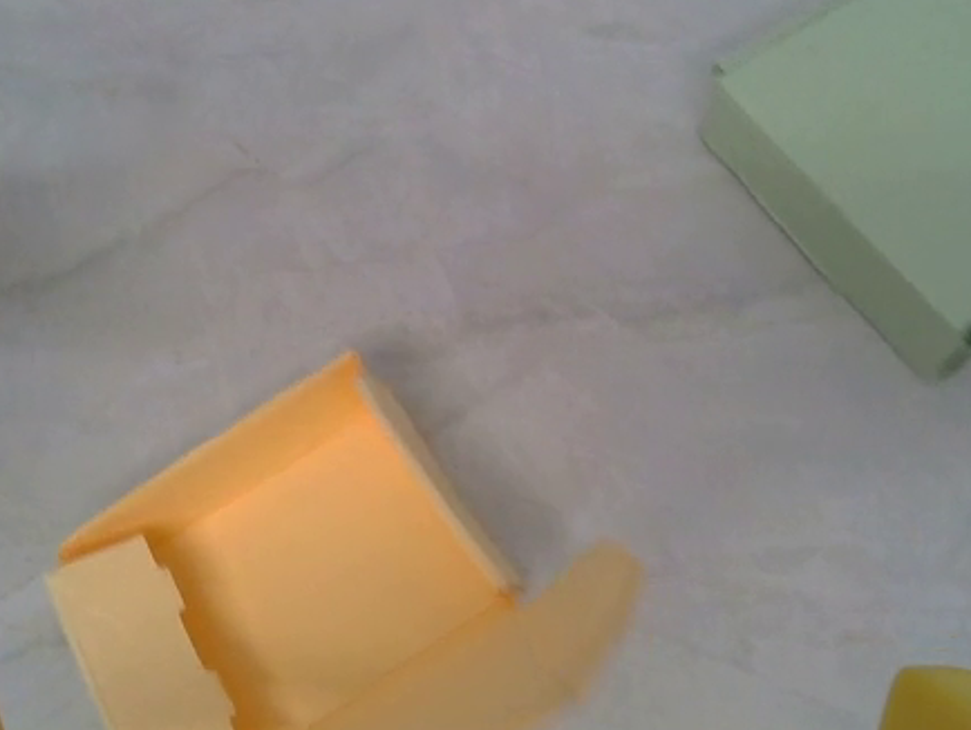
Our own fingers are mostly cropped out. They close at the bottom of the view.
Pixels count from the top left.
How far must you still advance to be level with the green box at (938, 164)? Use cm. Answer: 26.5 cm
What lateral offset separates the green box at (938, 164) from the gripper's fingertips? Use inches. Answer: Right 7.5 in
